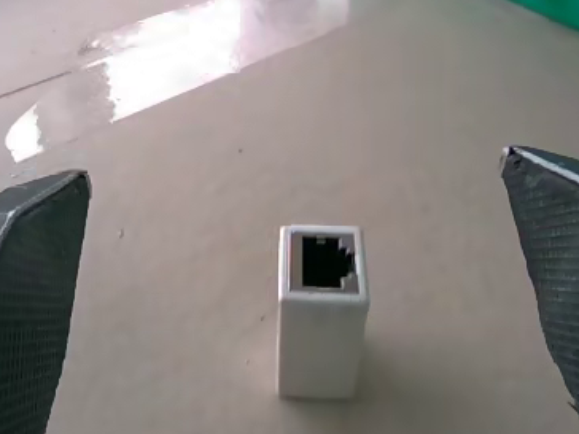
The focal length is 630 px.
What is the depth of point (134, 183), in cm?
19.3
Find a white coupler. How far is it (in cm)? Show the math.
Position in the image: (323, 310)
Edges: (279, 311), (366, 313)
Size in pixels = √((366 - 279)² + (313 - 311)²) = 87 px
Physical size ≈ 1.7 cm
Depth = focal length × physical size / size in pixels = 630 × 1.7 / 87 = 12.3 cm
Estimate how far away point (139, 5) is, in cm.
29.5
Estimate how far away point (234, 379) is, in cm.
13.9
